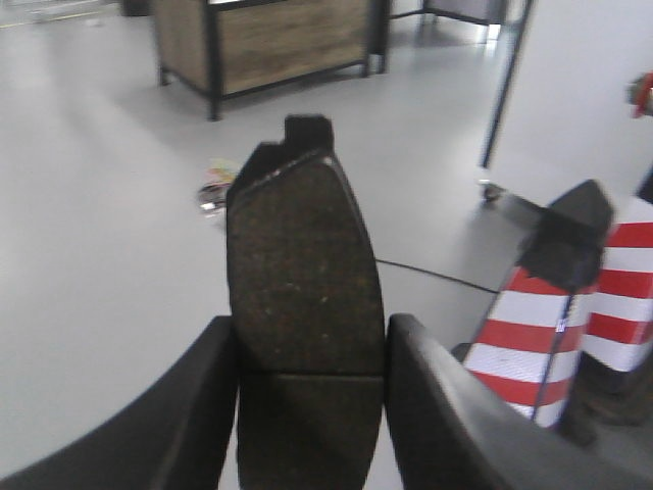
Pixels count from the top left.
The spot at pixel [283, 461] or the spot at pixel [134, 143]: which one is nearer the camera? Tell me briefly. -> The spot at pixel [283, 461].
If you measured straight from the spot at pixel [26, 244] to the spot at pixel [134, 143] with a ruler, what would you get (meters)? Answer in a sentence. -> My estimate is 0.81 metres.
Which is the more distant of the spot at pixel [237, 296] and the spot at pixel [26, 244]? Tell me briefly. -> Probably the spot at pixel [26, 244].
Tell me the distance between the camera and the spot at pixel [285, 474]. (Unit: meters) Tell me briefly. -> About 0.13 metres.
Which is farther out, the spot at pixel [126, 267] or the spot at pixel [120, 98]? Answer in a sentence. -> The spot at pixel [120, 98] is farther.
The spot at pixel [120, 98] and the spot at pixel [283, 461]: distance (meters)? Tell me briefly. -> About 3.07 metres, straight-line.
